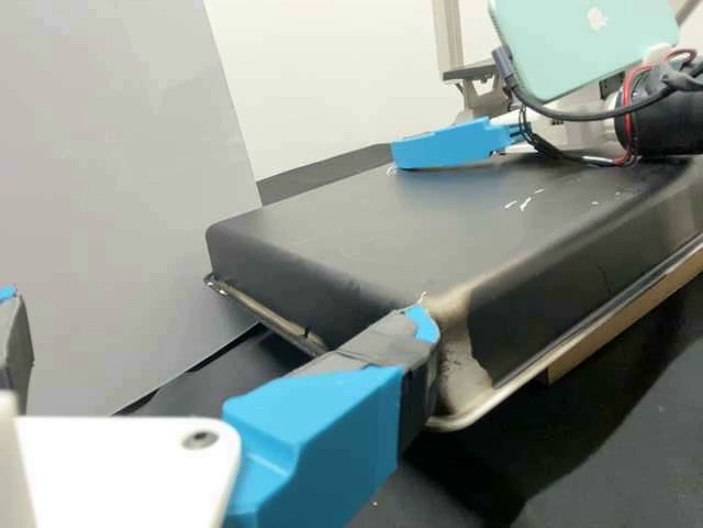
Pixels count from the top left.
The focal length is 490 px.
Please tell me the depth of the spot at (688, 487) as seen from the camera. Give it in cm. 22.0
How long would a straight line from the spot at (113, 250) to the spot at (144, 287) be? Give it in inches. 1.5
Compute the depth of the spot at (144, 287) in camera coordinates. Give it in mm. 384
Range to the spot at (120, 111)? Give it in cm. 35.9
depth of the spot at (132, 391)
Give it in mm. 383
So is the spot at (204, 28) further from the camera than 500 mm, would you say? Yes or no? no
